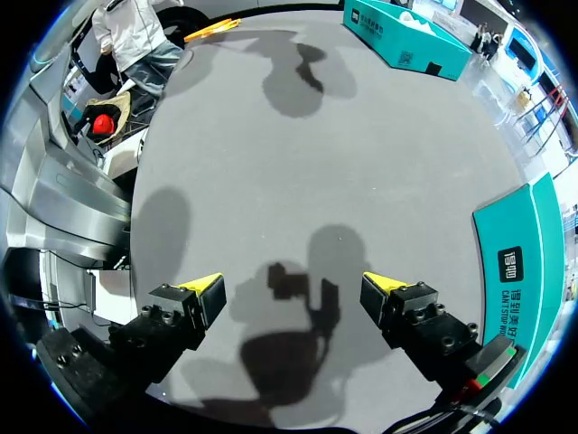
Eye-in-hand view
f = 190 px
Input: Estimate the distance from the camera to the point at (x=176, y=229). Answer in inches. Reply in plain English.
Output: About 10.0 in.
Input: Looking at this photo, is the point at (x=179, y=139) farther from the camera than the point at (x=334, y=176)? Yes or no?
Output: yes
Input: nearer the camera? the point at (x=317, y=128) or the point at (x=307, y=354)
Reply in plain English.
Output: The point at (x=307, y=354), I think.
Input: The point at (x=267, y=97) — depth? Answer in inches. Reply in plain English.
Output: Close to 12.6 in.
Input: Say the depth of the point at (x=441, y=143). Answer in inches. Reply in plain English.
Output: Its depth is about 10.8 in.
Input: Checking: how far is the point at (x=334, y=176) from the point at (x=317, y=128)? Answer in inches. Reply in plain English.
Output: Looks like 3.6 in.
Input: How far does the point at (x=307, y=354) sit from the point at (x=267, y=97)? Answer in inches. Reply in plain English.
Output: About 16.8 in, straight-line.
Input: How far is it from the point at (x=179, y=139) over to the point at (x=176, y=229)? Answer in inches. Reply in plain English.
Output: Best guess: 7.0 in.
